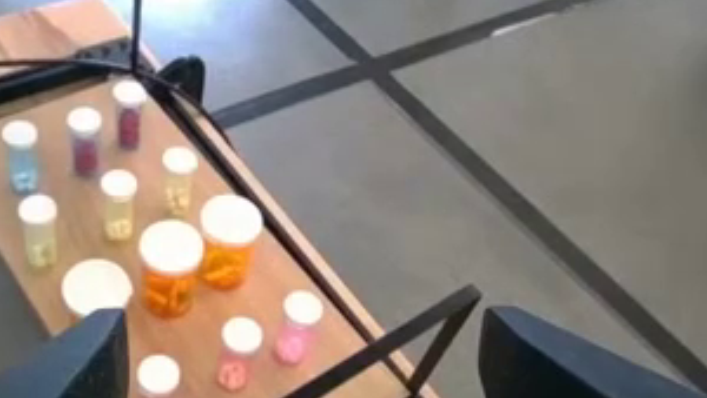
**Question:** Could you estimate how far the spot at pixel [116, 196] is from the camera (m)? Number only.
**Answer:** 0.57

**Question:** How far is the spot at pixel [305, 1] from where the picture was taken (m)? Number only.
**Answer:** 2.51

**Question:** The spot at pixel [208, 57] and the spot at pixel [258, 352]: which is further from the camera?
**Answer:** spot at pixel [208, 57]

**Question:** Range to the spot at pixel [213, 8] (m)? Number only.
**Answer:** 2.39

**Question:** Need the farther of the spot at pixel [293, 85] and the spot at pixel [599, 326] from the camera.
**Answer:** spot at pixel [293, 85]

